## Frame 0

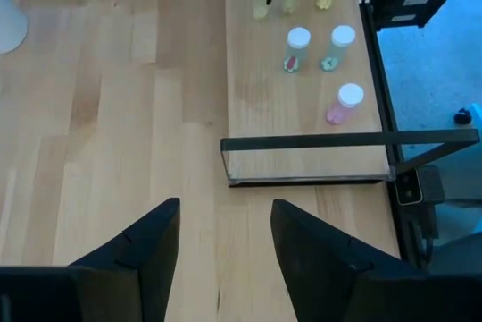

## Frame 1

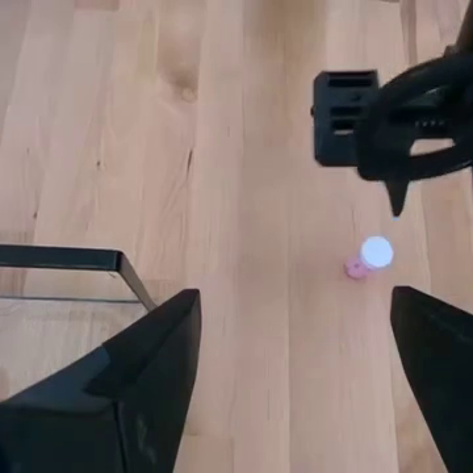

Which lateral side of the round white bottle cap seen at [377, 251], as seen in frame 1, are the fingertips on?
Left
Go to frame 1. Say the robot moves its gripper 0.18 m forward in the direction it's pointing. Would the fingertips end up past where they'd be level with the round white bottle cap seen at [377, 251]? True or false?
False
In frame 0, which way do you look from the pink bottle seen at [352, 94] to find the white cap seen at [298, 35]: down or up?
Up
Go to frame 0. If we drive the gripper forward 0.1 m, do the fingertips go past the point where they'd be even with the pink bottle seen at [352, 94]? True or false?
False
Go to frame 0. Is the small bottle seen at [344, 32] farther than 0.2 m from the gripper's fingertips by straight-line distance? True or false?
True
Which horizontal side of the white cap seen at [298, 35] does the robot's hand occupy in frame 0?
Left
